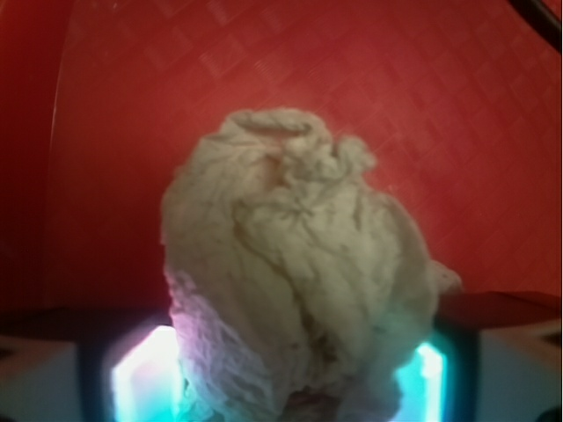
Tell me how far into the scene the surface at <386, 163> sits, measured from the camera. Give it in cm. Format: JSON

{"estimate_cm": 7.7}

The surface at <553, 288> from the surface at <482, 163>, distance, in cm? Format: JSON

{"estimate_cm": 5.2}

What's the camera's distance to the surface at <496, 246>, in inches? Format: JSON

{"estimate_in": 3.2}

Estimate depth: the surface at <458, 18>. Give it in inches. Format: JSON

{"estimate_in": 3.0}

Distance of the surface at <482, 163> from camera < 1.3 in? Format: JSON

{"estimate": false}

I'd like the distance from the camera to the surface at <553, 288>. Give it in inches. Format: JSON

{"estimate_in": 3.4}

